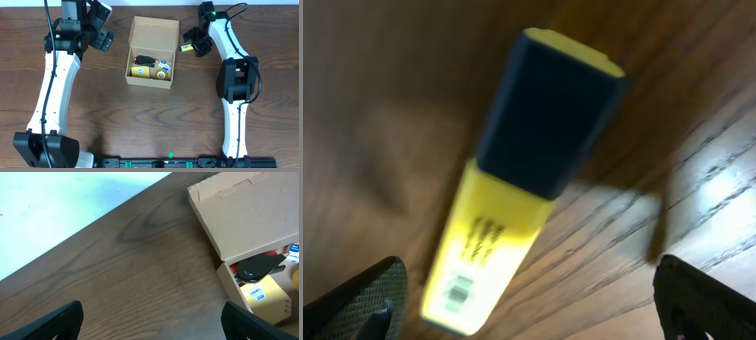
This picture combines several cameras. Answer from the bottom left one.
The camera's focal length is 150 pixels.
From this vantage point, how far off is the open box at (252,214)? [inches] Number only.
10
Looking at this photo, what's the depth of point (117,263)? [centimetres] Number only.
40
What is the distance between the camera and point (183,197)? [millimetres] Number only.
399
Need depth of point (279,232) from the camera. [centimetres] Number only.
23
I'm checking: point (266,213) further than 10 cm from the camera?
Yes.
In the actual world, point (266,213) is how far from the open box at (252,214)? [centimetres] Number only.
2
